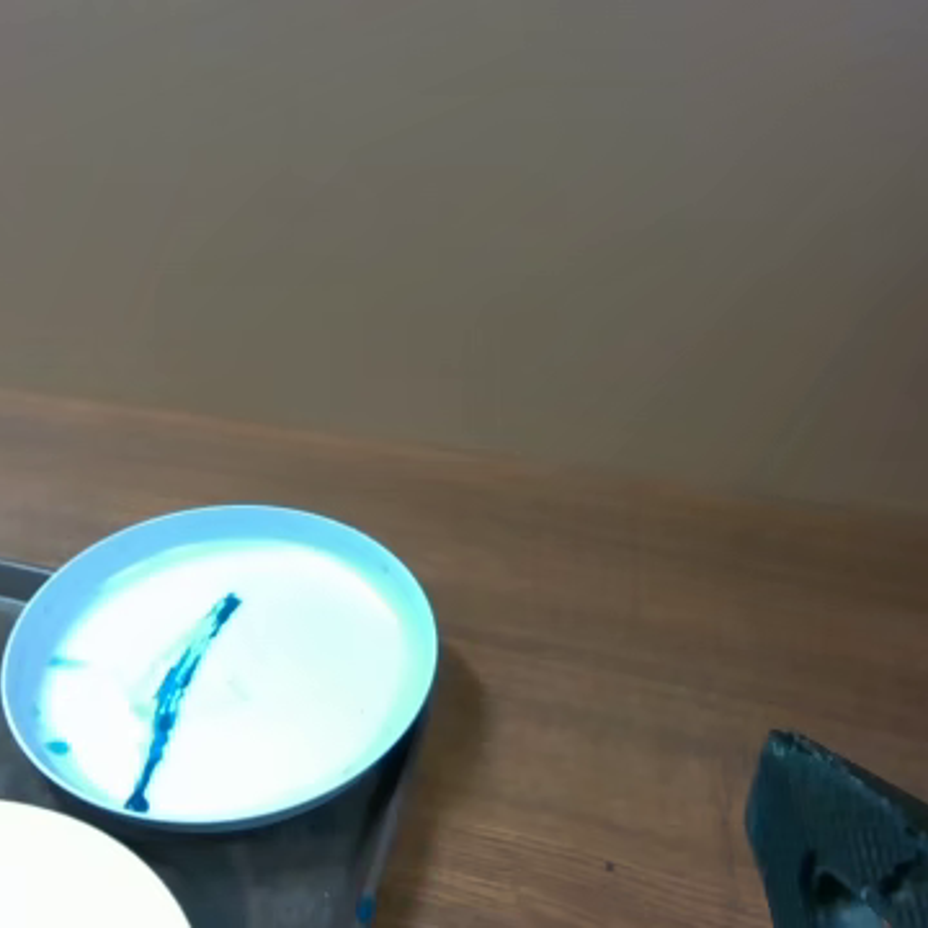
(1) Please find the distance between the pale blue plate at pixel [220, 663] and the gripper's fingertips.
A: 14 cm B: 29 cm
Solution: B
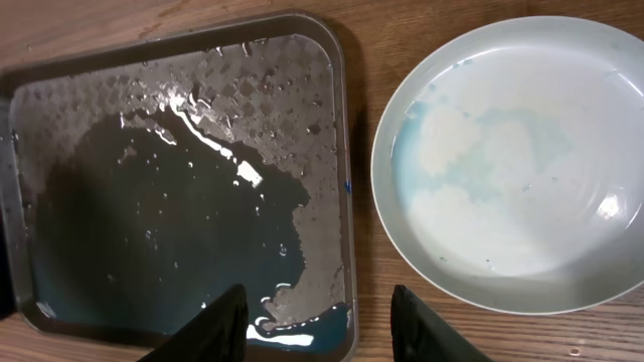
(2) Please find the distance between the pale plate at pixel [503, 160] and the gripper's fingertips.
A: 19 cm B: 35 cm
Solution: A
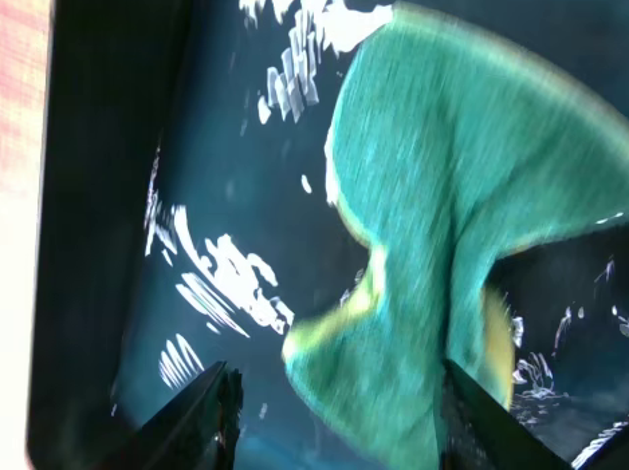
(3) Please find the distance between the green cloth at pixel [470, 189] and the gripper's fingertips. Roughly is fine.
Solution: 5 cm
